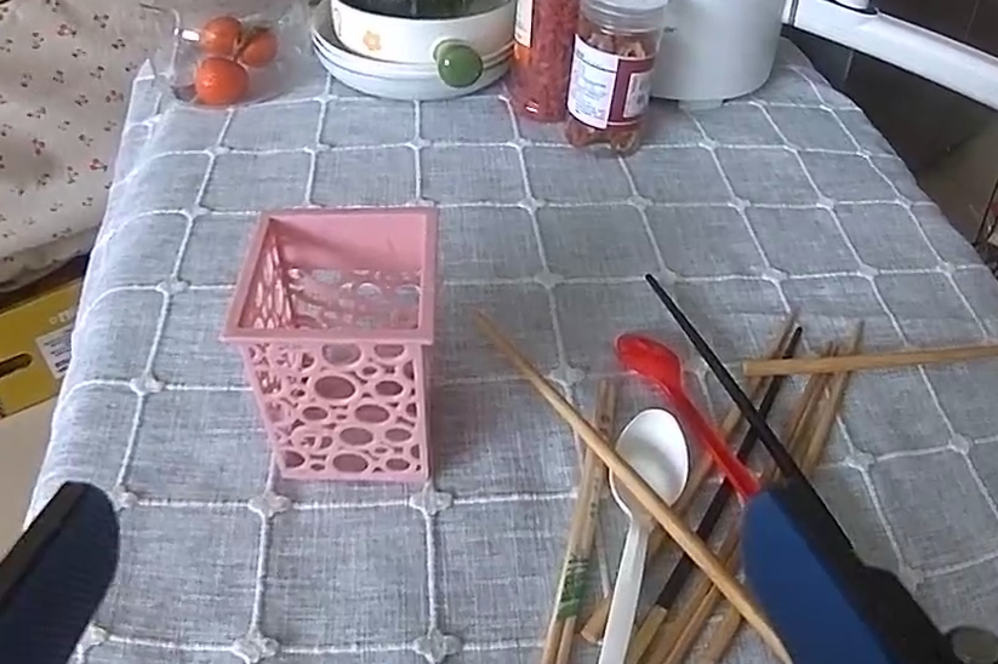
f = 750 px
<question>To remove the pink perforated holder seen at (294, 335) from the shot by discarding one half, left or right, which half goes? Answer in JSON.</question>
<answer>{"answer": "left"}</answer>
<question>Would a gripper entering from the right border of the photo reach the pink perforated holder seen at (294, 335) sooner than one entering from the left border? Answer in JSON.</question>
<answer>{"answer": "no"}</answer>
